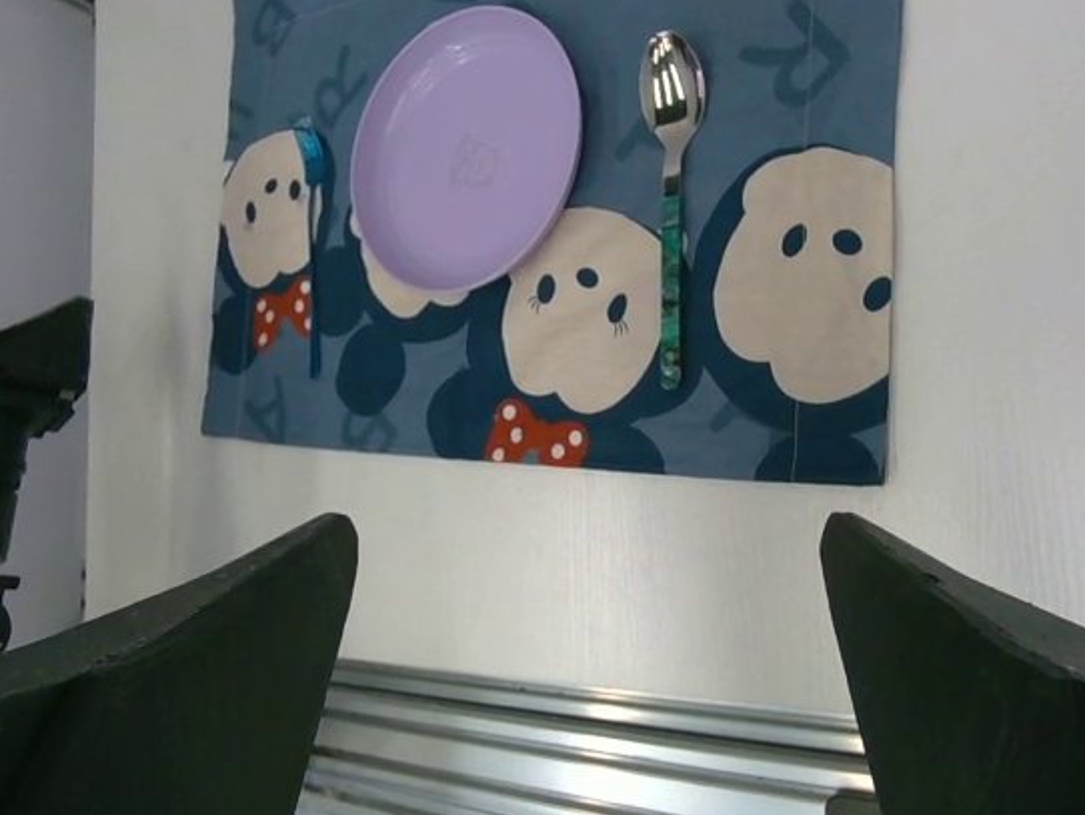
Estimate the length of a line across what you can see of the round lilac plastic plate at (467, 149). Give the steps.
Actual span ≈ 19.9 cm
Edges: (420, 289), (513, 11)
Span in pixels = √((513 − 420)² + (289 − 11)²) = 293 px
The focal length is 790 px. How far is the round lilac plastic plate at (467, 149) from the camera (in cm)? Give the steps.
Distance from the camera = focal length × actual span / span in pixels = 790 × 19.9 / 293 = 53.7 cm
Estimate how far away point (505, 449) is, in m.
0.532
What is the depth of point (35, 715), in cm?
6.4
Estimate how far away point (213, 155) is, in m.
0.716
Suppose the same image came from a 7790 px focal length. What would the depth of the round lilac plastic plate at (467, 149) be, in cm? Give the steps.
Distance from the camera = focal length × actual span / span in pixels = 7790 × 19.9 / 293 = 529.1 cm
